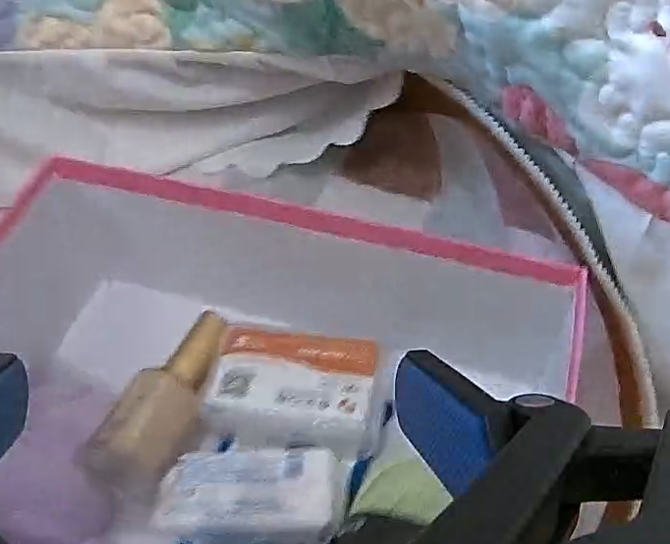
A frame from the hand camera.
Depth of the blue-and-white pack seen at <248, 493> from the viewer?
329 millimeters
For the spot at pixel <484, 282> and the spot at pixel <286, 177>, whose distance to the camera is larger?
The spot at pixel <286, 177>
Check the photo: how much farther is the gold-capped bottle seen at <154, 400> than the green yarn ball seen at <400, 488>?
53 millimeters
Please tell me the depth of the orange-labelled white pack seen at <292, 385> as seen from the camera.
353 millimeters
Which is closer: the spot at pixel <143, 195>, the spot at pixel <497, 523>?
The spot at pixel <497, 523>
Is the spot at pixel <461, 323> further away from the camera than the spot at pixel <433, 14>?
Yep
